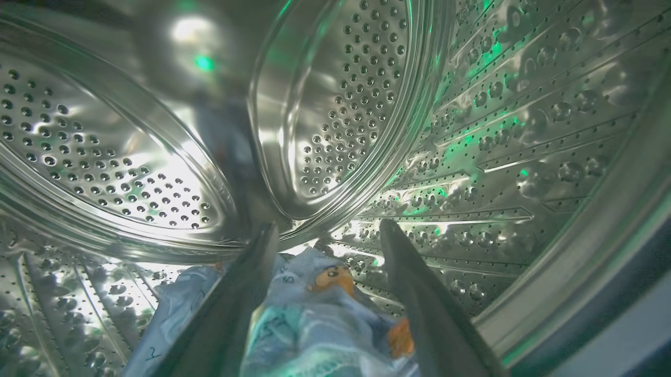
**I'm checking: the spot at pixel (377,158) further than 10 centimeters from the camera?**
yes

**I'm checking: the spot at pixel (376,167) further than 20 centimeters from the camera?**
yes

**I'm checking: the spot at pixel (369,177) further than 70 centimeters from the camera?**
no

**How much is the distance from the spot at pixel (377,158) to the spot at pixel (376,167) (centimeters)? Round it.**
around 1 centimeter

